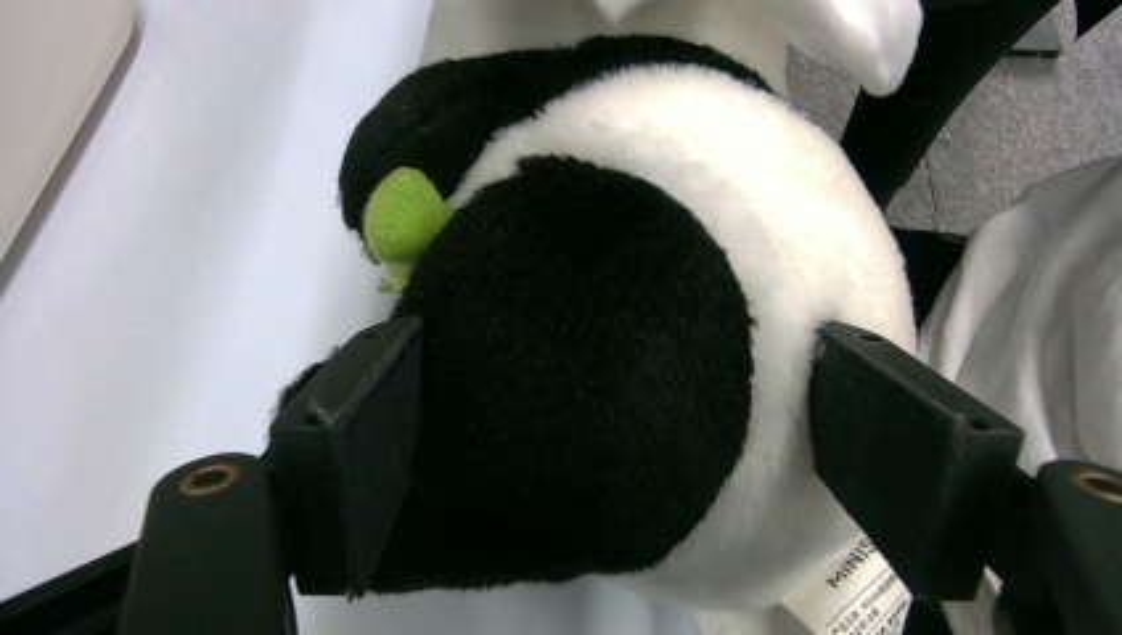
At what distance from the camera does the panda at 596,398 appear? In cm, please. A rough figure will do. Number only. 9
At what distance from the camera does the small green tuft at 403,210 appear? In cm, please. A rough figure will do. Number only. 9
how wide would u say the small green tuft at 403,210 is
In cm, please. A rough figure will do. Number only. 1
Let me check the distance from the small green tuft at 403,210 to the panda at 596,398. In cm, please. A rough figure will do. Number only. 4
